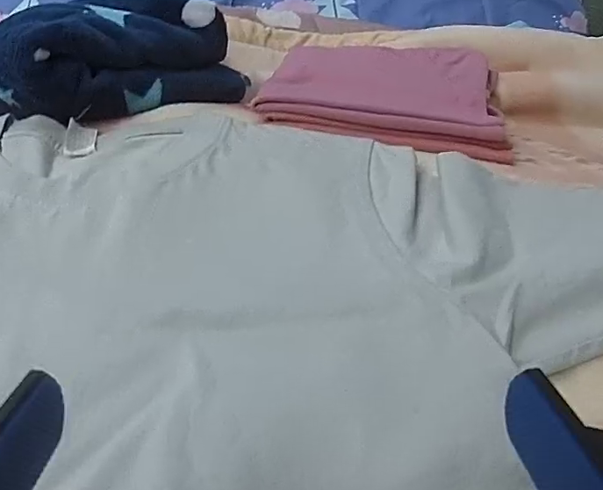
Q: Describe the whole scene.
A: A pale grey top is spread out across a peach-coloured cloth, with two blue gripper tips at the lower edges of the view. Behind it are a dark navy bundle with a star pattern and a neatly folded stack of pink fabric. Some blue patterned fabric is visible along the top.
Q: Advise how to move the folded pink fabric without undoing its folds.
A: Support it from underneath and keep it level.
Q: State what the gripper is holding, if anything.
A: Nothing; its jaws are open and empty.
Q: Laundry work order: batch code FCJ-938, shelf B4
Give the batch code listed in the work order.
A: FCJ-938
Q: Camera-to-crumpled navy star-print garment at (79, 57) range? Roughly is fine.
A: 35 cm
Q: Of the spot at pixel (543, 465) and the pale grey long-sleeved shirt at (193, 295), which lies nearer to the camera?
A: the spot at pixel (543, 465)
